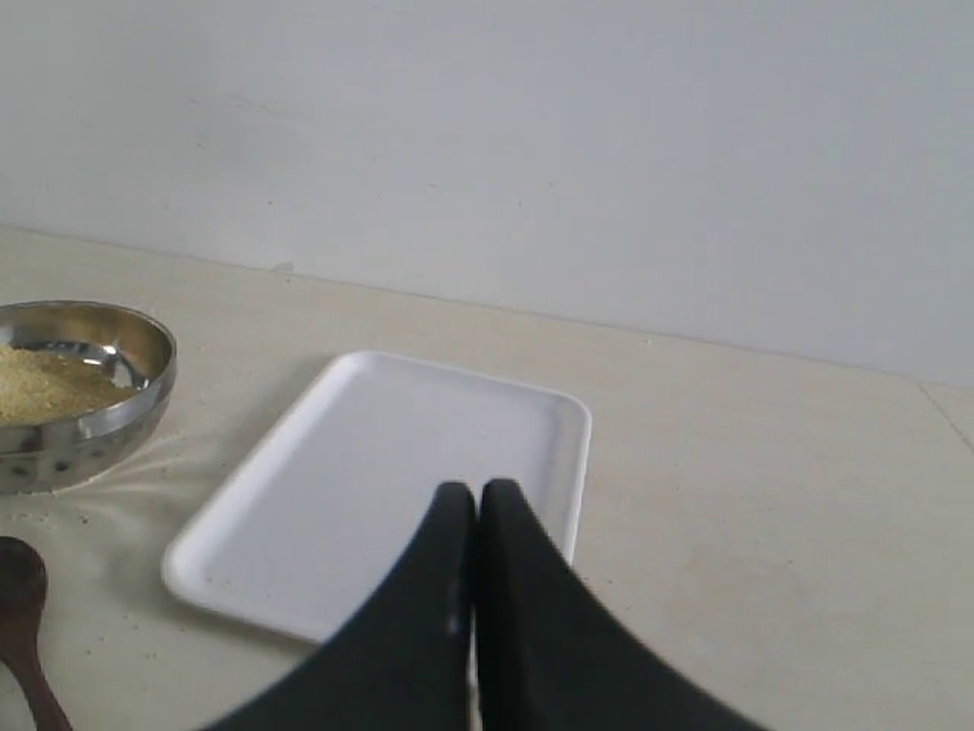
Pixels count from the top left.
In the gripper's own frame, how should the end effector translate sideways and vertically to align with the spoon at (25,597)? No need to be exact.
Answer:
left by 8 inches, then down by 6 inches
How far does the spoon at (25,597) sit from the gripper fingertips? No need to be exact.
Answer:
12 inches
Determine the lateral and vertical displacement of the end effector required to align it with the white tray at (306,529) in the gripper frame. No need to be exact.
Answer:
left by 4 inches, then down by 7 inches
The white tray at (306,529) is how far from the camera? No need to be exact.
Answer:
16 inches
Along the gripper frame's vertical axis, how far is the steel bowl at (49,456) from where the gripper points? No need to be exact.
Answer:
down by 4 inches
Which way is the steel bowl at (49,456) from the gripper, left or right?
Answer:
left
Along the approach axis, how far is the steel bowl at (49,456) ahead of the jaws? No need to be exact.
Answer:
9 inches
